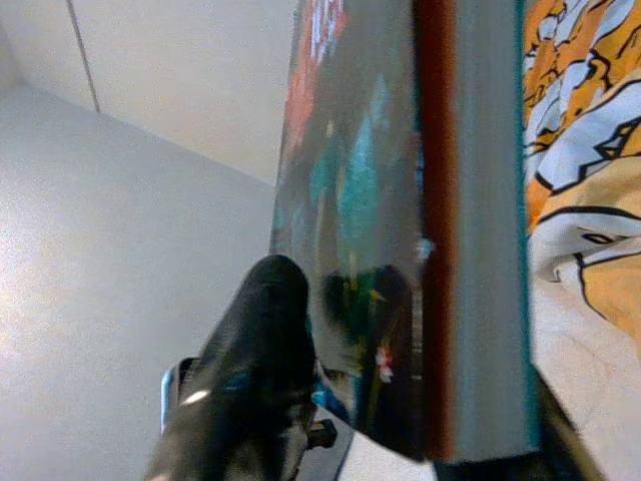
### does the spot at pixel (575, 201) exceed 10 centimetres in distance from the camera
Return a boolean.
True

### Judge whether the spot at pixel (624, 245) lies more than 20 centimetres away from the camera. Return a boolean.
True

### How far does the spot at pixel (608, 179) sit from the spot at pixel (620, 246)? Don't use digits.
Five centimetres.

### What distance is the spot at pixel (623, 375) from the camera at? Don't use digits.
Thirty-two centimetres.

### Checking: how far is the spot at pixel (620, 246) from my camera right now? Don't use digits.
Thirty-one centimetres.

